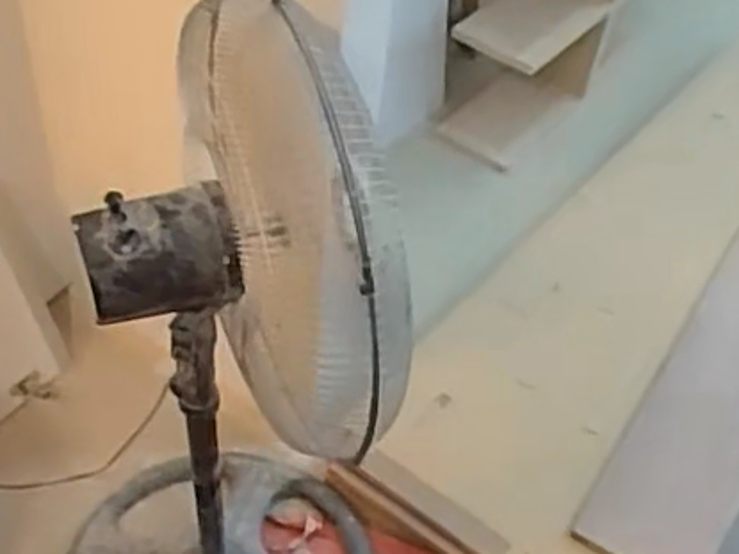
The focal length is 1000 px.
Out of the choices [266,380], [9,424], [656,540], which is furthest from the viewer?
[9,424]

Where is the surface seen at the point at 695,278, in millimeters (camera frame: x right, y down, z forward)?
(590, 5, 1837)

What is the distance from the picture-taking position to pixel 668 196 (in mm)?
1970

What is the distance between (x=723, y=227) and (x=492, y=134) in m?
0.503

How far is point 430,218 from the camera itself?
1927 millimetres

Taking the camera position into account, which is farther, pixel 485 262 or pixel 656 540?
pixel 485 262

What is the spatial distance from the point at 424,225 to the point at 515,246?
176 mm

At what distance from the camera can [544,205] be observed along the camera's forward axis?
200.1 centimetres

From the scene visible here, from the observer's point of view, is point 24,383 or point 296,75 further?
point 24,383

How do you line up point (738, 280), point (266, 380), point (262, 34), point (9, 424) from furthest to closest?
point (738, 280)
point (9, 424)
point (266, 380)
point (262, 34)

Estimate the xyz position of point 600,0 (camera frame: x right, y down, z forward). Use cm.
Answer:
(44.3, -52.9, 197.0)

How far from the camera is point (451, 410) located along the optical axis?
1630 millimetres

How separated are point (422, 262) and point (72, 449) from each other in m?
0.704

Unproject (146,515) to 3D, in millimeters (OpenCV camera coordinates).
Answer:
(-348, 372, 1532)

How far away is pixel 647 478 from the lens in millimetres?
1537

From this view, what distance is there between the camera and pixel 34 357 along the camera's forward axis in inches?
65.13

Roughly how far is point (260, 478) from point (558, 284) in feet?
2.064

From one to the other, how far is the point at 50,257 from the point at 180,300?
83.8cm

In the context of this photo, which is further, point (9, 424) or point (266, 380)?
point (9, 424)

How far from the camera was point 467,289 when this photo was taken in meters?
1.814

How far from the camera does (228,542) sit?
1.428m

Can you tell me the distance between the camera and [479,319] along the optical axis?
175.2cm

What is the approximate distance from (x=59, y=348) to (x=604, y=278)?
0.966 meters
